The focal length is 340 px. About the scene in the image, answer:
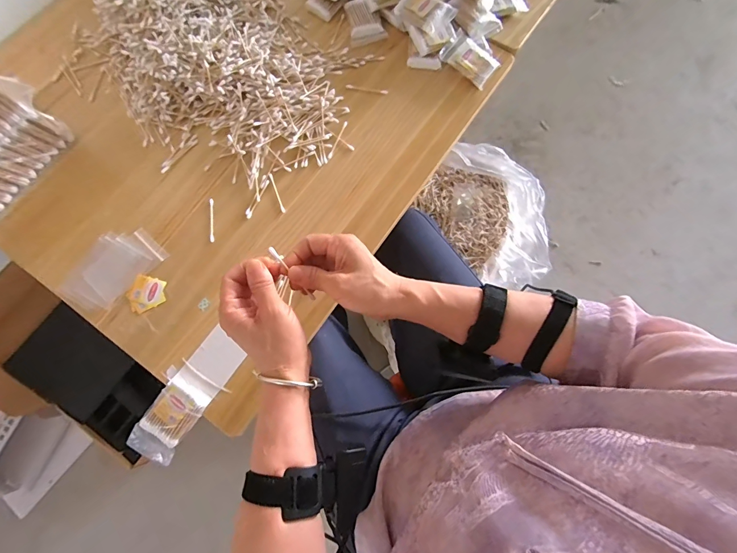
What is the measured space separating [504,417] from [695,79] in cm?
145.3

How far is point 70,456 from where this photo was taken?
4.167 feet

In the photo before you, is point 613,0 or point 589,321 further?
point 613,0

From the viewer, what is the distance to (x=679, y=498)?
166 mm

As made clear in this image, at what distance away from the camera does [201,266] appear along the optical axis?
1.778ft

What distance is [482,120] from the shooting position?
1206mm

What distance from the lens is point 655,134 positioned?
1.110m

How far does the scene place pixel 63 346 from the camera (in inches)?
52.22

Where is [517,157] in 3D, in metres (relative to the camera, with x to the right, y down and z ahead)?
(0.504, -0.404, 1.166)

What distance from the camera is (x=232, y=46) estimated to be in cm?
59.2

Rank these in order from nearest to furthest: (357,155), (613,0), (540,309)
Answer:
(540,309)
(357,155)
(613,0)

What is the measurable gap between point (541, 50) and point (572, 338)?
1.405 metres

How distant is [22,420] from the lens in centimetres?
119.5

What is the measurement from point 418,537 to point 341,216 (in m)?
0.429

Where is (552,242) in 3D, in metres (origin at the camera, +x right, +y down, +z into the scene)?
(0.578, -0.108, 1.080)

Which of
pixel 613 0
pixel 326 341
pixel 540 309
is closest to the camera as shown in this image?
pixel 540 309

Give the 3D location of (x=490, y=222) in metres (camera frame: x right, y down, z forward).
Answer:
(0.355, -0.156, 1.001)

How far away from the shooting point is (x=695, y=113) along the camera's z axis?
109.3 cm

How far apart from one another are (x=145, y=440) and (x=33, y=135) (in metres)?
0.524

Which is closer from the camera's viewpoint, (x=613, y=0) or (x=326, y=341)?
(x=326, y=341)

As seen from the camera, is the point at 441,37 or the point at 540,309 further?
the point at 441,37

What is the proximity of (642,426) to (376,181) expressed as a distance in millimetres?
459

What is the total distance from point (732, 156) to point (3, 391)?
7.866ft
